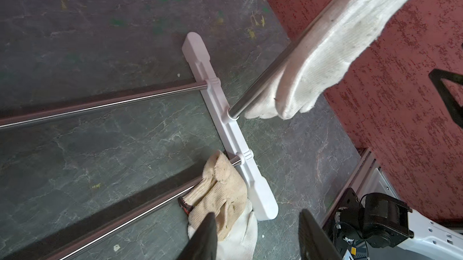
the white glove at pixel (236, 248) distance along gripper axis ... 133 mm.
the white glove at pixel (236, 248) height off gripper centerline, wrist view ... 260 mm down.
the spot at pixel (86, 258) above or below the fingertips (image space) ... Below.
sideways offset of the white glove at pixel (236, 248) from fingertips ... 37 mm to the left.
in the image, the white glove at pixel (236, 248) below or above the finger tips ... Below.
